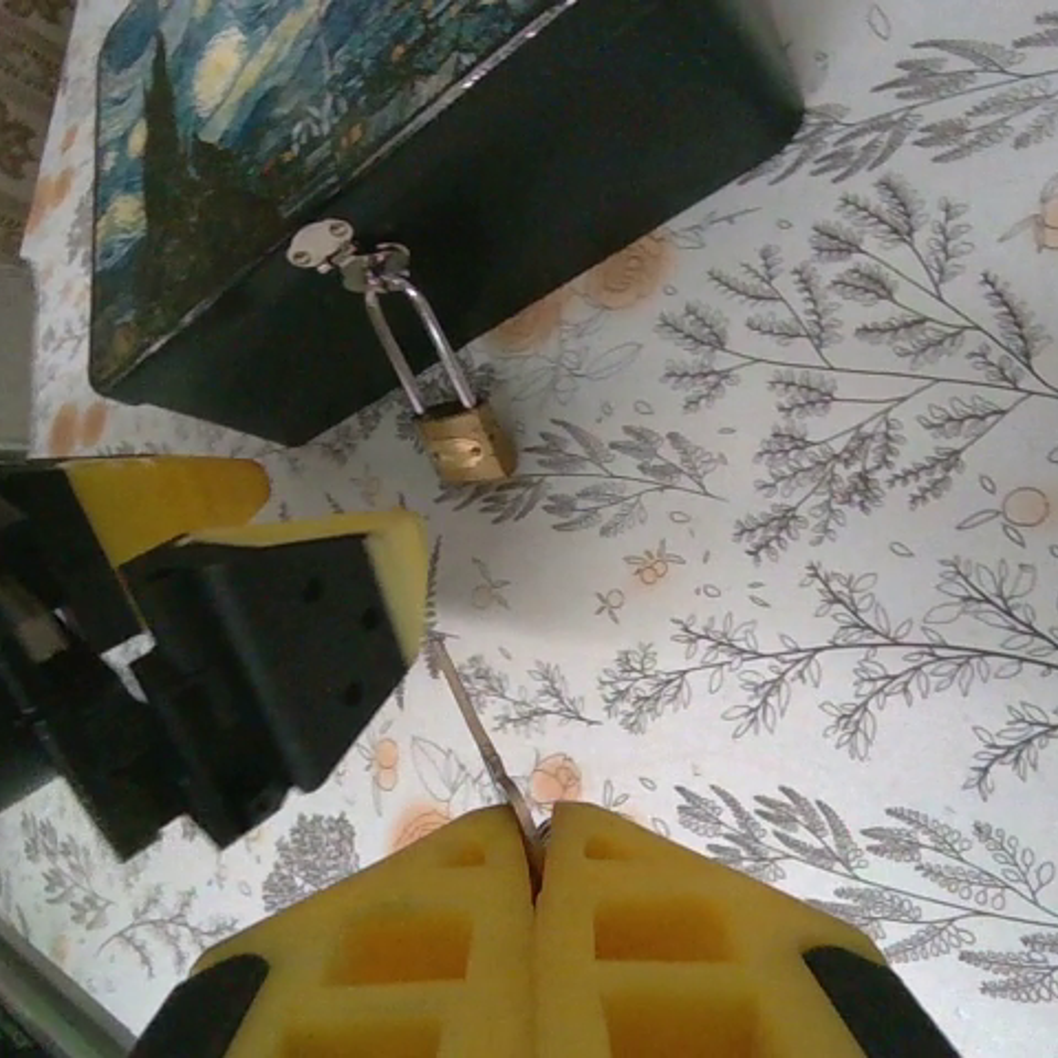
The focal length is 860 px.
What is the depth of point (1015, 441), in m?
0.19
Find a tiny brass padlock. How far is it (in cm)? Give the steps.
Location: (468, 446)
Endpoints: (447, 401), (486, 478)
Span in pixels = √((486 - 447)² + (478 - 401)²) = 86 px
Physical span ≈ 2.8 cm
Distance from the camera = focal length · physical span / span in pixels = 860 · 2.8 / 86 = 28.0 cm
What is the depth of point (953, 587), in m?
0.20
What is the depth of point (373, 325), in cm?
27.2
